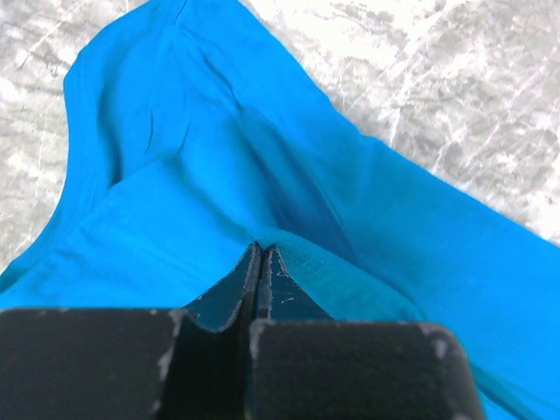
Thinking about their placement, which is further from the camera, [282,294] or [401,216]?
[401,216]

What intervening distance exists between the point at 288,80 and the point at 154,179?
103mm

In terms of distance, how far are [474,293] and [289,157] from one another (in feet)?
0.53

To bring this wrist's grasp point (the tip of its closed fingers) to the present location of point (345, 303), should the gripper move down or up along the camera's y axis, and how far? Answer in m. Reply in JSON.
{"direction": "down", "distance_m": 0.044}

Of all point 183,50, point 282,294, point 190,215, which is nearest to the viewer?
point 282,294

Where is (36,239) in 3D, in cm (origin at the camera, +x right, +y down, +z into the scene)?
(-17.0, 1.9, 23.7)

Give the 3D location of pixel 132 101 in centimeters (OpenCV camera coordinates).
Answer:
(-9.0, -6.8, 21.0)

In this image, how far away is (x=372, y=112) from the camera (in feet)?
0.70

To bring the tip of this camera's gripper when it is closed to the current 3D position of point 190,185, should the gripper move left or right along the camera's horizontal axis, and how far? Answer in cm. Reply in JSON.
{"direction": "left", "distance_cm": 5.0}

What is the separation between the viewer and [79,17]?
0.662 ft

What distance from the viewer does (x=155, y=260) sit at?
229 mm

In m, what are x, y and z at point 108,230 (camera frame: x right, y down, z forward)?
(-0.111, 0.012, 0.222)

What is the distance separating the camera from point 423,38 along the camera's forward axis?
7.91 inches

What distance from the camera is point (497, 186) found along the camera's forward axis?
222 mm

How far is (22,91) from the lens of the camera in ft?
0.70

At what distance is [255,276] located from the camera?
10.5 centimetres

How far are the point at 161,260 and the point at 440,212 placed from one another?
187 mm

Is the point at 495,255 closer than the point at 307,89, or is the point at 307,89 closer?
the point at 307,89

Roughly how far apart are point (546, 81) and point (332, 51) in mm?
131

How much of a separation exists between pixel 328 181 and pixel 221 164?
0.07 metres

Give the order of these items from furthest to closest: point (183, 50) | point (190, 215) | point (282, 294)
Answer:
point (190, 215)
point (183, 50)
point (282, 294)

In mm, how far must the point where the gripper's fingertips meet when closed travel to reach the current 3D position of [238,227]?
72

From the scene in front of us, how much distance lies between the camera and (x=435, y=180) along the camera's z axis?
8.57 inches

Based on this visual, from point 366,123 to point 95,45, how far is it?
168 millimetres

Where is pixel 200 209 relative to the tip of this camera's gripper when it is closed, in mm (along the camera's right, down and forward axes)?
(-44, -19, 70)

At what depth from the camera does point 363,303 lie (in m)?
0.23

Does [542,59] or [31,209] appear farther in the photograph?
[31,209]
